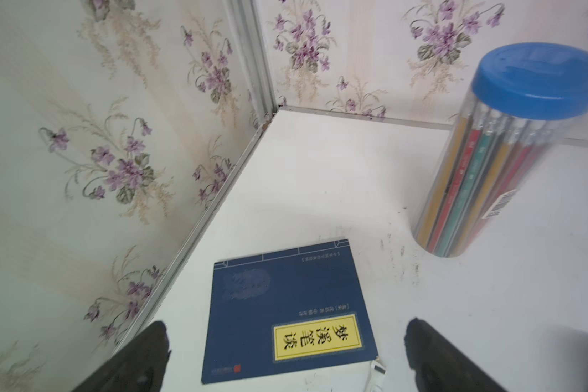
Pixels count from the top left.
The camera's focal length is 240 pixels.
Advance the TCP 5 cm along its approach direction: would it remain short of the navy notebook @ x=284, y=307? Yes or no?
yes
